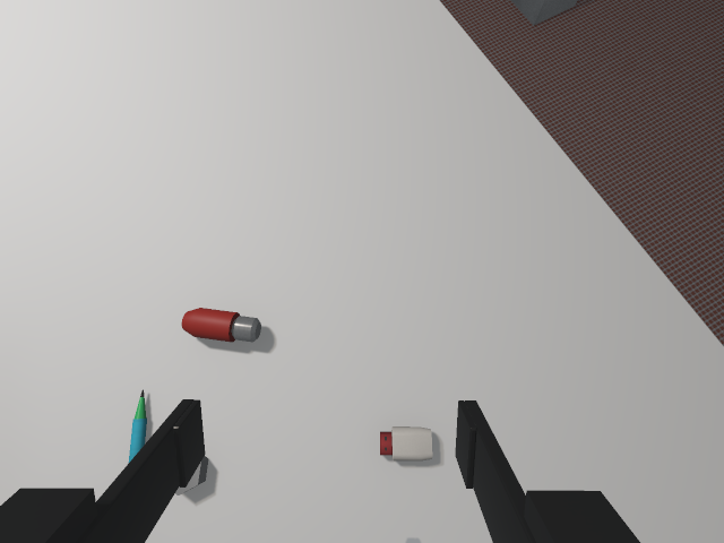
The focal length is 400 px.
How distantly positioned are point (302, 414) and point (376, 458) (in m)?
0.047

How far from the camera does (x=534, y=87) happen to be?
1349mm

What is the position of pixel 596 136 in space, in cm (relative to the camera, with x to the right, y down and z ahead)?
(75.0, -43.2, 128.5)

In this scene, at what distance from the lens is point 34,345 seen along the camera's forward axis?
244 mm

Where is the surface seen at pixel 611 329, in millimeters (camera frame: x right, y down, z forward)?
(146, 34, 235)

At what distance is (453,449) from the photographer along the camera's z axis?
0.219 metres

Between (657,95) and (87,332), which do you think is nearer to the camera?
(87,332)

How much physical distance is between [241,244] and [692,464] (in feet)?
0.931

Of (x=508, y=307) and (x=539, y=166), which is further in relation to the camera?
(x=539, y=166)

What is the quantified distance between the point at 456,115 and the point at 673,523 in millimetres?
267

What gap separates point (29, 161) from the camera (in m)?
0.284

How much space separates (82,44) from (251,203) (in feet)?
0.661

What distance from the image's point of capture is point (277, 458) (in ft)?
0.725

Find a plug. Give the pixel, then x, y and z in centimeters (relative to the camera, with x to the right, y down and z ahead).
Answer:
(406, 444), at (2.4, 9.1, 21.3)

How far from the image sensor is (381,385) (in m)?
0.231

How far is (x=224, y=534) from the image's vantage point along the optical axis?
0.211 m

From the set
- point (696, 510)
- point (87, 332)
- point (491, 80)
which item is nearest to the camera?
point (696, 510)

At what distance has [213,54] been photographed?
1.007 ft
